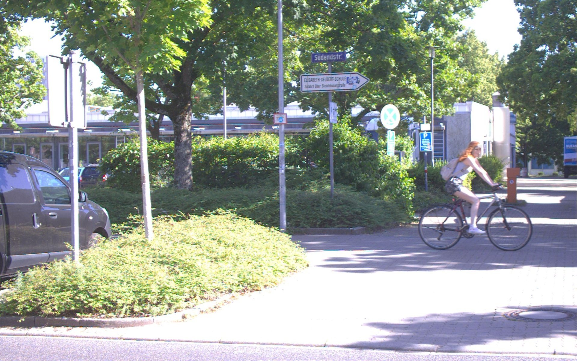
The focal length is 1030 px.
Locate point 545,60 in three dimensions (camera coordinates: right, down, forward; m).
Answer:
(12.22, -5.42, 48.54)

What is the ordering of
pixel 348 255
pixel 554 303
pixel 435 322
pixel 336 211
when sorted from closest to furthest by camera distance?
pixel 435 322 < pixel 554 303 < pixel 348 255 < pixel 336 211

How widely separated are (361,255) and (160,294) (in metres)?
5.57

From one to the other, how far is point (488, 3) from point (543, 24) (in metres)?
15.4

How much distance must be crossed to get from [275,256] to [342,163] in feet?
33.3

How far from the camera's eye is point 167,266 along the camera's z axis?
11.6 meters

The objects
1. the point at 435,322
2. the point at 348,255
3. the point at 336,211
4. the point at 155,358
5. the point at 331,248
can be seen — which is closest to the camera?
the point at 155,358

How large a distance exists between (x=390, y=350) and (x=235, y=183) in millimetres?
14233

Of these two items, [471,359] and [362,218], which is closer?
[471,359]

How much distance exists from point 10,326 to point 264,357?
10.3 ft

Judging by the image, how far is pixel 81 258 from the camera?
1136cm

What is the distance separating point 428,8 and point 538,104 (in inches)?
577

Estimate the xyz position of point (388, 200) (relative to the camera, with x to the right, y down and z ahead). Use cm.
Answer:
(223, 52, 2253)

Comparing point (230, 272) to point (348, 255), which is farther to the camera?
point (348, 255)

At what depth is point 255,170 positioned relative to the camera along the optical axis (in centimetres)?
2323

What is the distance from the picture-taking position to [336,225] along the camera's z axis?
1940cm

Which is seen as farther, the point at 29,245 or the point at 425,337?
the point at 29,245

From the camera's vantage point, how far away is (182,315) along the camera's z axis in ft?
35.1

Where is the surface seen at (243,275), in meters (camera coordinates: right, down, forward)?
(-0.50, 1.14, 11.99)

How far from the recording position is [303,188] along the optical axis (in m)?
21.5

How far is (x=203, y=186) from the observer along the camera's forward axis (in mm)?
22197

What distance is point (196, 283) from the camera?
11.2 meters

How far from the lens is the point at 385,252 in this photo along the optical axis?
16324 mm
